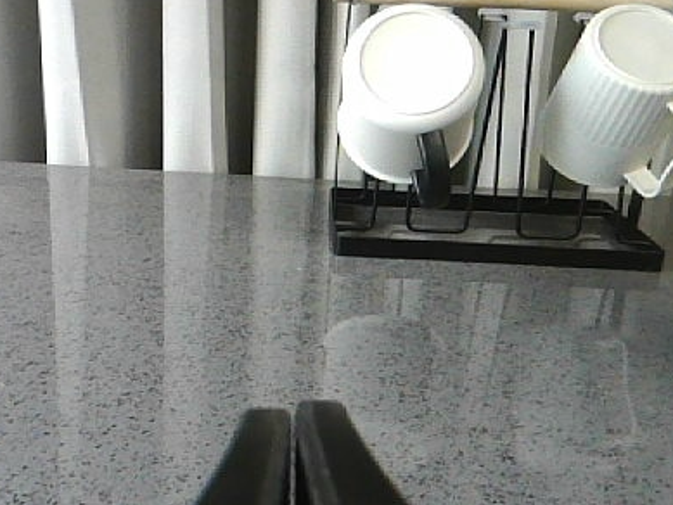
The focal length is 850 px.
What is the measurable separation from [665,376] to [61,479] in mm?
292

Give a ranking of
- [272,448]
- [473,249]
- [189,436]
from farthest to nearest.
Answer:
[473,249] → [189,436] → [272,448]

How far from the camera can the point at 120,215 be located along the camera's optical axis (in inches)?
25.10

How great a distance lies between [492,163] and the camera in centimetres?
71.1

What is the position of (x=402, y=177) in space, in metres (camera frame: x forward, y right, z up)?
(0.568, 0.044, 0.050)

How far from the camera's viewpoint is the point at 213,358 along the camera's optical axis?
42.4 cm

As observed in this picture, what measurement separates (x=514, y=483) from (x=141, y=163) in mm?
559

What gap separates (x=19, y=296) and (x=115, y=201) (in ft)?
0.655

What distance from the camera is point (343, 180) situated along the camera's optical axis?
766 millimetres

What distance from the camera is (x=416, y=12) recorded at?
519 millimetres

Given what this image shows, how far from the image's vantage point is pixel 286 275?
1.760ft

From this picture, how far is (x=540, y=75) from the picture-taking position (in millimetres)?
677

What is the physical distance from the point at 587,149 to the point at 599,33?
75mm

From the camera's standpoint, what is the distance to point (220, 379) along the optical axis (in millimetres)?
403

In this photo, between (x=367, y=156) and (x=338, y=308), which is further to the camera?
(x=367, y=156)

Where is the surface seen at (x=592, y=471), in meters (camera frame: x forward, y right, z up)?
(0.349, 0.103, -0.088)

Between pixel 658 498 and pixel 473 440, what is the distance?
0.074 metres

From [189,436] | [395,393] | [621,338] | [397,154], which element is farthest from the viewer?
[397,154]

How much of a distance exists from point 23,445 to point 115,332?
109 millimetres

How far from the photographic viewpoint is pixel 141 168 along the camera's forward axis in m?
0.803

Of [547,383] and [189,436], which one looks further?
[547,383]

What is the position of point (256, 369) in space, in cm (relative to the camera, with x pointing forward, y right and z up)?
(41.4, -3.9, -5.7)

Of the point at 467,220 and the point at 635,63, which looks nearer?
the point at 635,63
